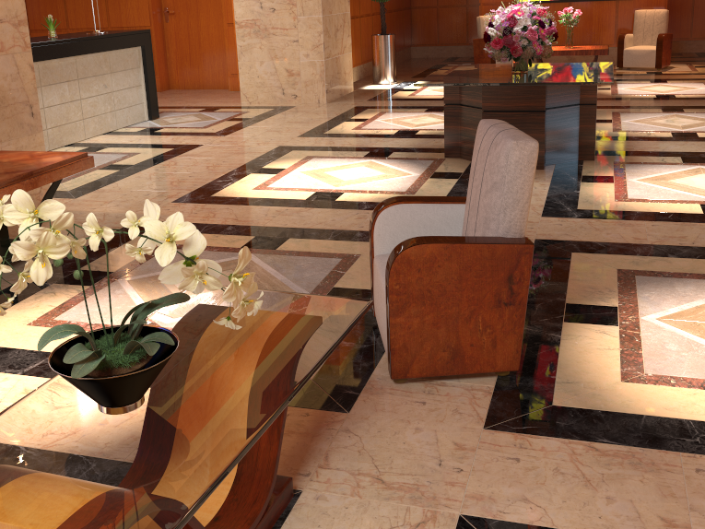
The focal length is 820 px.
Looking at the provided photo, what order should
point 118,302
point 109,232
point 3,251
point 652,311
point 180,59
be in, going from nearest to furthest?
point 109,232 → point 652,311 → point 118,302 → point 3,251 → point 180,59

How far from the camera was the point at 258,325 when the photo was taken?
269 centimetres

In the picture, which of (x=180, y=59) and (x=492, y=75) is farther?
(x=180, y=59)

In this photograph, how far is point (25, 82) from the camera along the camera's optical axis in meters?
5.86

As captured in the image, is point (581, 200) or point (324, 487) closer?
point (324, 487)

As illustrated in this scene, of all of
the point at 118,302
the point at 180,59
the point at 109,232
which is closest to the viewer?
the point at 109,232

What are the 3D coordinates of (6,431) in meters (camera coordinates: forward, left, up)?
(2.11, 0.88, -0.43)

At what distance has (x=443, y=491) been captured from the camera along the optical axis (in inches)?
104

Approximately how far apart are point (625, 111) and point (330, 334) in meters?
7.94

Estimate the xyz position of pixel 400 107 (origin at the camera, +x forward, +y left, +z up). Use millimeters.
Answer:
(10611, -629, 2063)

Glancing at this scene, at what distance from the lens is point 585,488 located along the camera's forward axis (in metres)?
2.62

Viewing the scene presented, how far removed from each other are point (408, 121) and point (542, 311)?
5.88m

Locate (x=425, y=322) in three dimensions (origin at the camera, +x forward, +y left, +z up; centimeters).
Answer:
(320, -28, -22)

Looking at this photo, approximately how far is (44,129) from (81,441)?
724 centimetres

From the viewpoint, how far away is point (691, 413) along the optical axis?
3027 mm

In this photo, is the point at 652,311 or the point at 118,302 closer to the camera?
the point at 652,311

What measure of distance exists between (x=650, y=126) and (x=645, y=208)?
3.31 meters

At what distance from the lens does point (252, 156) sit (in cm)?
791

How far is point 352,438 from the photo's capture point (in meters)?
2.95

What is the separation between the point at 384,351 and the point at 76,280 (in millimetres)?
2034

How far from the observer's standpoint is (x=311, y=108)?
10.9 metres

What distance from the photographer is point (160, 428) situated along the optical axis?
210cm

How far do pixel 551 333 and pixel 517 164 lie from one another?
3.15 feet
